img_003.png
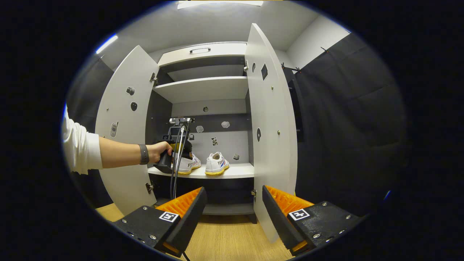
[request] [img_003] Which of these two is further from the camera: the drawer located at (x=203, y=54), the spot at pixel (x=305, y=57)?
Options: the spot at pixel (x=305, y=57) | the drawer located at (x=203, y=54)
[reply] the spot at pixel (x=305, y=57)
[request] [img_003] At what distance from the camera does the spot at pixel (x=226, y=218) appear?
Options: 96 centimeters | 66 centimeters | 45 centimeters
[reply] 45 centimeters
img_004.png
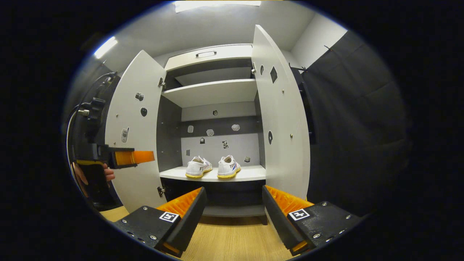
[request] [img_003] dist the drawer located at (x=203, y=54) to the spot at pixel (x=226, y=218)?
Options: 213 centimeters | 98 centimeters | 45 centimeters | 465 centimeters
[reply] 98 centimeters
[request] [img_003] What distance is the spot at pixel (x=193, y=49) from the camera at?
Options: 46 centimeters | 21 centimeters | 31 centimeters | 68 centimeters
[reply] 46 centimeters
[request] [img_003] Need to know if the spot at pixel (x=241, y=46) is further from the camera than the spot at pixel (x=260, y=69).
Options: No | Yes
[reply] Yes
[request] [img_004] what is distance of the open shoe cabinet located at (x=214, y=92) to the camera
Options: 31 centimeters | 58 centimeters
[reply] 58 centimeters
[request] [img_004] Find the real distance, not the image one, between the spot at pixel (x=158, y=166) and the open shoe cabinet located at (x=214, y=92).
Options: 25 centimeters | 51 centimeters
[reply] 51 centimeters
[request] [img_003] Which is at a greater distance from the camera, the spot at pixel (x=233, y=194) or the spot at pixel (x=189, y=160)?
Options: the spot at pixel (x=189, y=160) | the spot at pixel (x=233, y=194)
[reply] the spot at pixel (x=233, y=194)
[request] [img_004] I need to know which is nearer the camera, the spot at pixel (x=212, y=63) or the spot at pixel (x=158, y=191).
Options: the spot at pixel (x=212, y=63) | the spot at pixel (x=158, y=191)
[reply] the spot at pixel (x=158, y=191)
